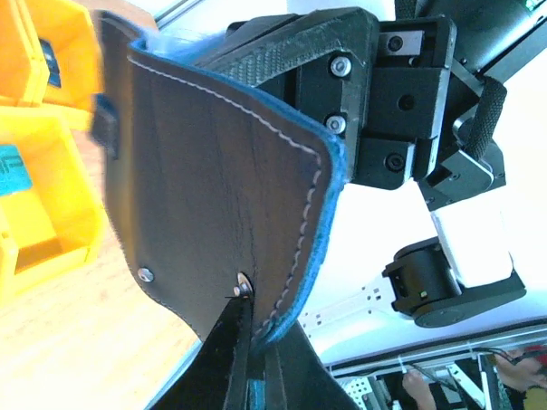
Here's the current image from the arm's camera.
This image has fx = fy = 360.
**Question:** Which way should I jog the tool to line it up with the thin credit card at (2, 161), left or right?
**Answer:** left

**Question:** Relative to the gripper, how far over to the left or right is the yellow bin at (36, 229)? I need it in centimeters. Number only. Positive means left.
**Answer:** 25.6

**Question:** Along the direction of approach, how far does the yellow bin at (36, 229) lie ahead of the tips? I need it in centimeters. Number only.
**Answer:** 27.0

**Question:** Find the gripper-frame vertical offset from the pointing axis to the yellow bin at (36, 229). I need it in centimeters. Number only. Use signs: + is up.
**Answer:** -14.6

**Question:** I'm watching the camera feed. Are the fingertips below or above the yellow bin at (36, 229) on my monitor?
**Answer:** Below.

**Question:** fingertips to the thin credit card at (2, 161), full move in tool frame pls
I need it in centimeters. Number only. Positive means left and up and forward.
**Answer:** [29.0, -7.2, 29.5]

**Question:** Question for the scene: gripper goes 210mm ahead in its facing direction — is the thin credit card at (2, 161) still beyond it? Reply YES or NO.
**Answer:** YES.

